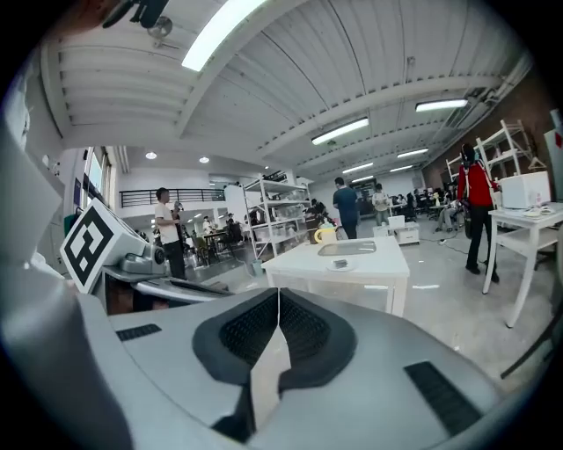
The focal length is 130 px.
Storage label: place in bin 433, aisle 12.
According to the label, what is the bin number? Bin 433.
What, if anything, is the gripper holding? Nothing.
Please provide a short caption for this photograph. A gripper's view of a busy indoor workspace with white tables and shelving.
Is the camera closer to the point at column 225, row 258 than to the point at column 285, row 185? No
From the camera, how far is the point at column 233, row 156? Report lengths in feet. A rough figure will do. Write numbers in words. Nine feet
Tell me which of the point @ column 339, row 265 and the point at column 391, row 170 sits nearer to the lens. The point @ column 339, row 265
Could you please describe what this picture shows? A wide-angle view from a gripper shows a large room with a white table ahead, white shelves, several people standing or sitting, and bright ceiling lights.
